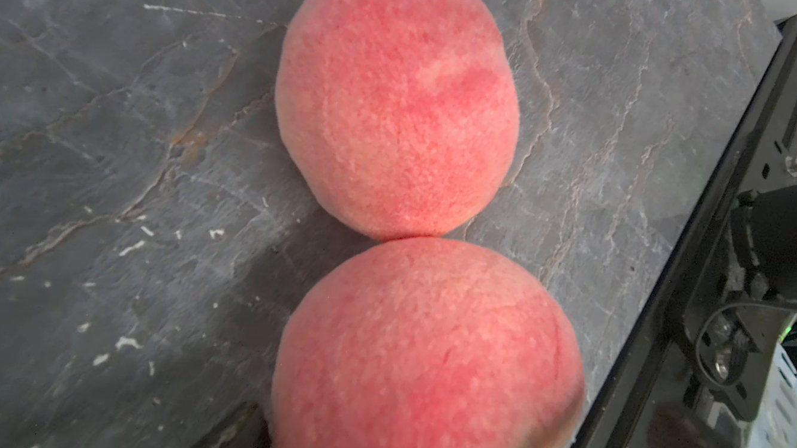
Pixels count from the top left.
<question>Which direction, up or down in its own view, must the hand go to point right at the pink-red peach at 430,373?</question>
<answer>up</answer>
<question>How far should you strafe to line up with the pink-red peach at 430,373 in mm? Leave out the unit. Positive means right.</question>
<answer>-5</answer>
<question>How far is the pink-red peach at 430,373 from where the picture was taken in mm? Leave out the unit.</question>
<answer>81</answer>
